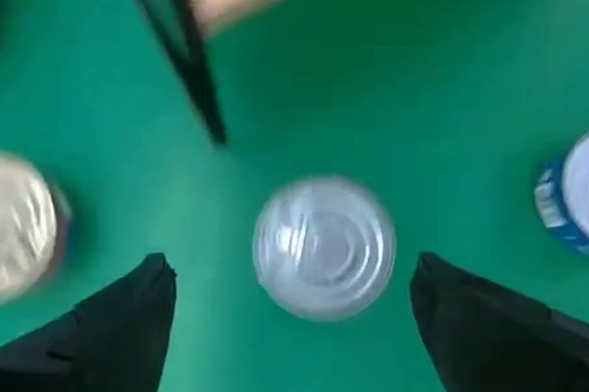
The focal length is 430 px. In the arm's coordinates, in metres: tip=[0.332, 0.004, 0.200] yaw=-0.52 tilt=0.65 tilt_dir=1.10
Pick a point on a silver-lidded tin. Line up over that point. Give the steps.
Silver-lidded tin: at (326, 248)
Where the gripper would land: (279, 309)
Gap right in the picture ≈ 0.028 m
Gap up in the picture ≈ 0.036 m
Picture right, in the arm's axes = (cos(yaw), sin(yaw)) = (cos(-0.52), sin(-0.52)) = (0.868, -0.497)
Picture up, in the arm's axes = (-sin(yaw), cos(yaw)) = (0.497, 0.868)
Move = gap right × picture right + gap up × picture up = 0.028 × (0.868, -0.497) + 0.036 × (0.497, 0.868) = (0.042, 0.017) m
Goal = tip + move = (0.332, 0.004) + (0.042, 0.017) = (0.374, 0.021) m
Length of the move = √(0.042² + 0.017²) = 0.045 m
Lined up before moving (within 0.02 m)? 0.045 ≥ 0.02, so no
